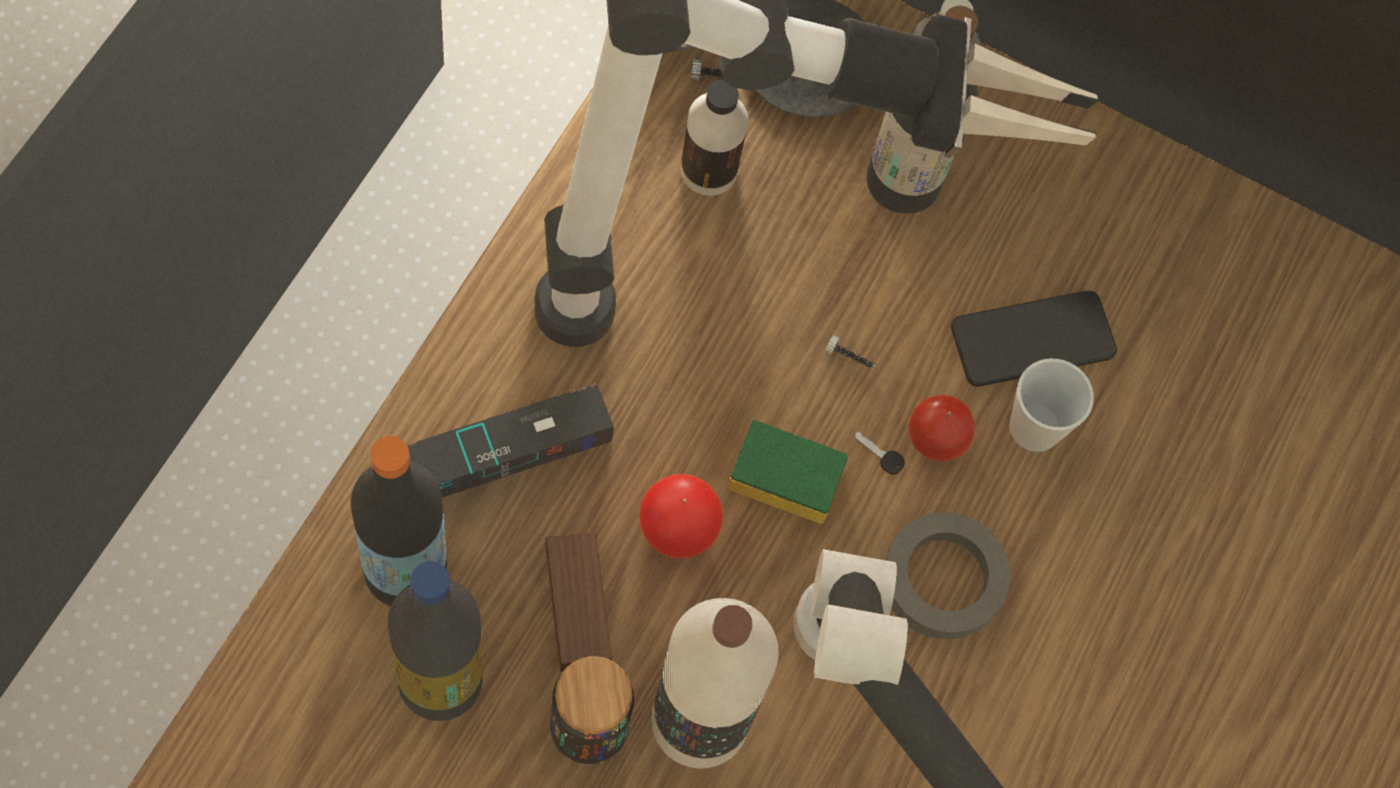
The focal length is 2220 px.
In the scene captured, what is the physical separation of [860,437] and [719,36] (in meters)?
0.535

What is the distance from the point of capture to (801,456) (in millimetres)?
2061

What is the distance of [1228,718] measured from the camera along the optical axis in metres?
2.037

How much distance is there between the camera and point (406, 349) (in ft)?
9.242

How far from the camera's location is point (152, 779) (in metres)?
1.936

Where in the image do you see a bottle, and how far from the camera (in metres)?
[436, 644], 1.785 metres

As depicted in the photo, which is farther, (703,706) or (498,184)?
(498,184)

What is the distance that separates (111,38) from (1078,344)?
3.153 ft

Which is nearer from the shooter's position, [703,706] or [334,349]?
[703,706]

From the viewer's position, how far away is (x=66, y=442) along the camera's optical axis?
7.871 ft

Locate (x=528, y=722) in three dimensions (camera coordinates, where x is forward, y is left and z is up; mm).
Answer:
(1982, 153, -294)

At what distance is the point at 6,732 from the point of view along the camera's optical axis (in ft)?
8.511

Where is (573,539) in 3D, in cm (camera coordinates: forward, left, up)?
(202.2, 11.5, -13.3)

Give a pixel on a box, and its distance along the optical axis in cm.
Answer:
(515, 440), 204.0 cm

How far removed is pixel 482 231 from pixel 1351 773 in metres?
1.351

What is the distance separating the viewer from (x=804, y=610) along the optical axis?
6.581 ft

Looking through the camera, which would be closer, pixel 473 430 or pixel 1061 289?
pixel 473 430

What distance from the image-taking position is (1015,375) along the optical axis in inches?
84.28

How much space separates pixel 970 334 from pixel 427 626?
66.1 centimetres
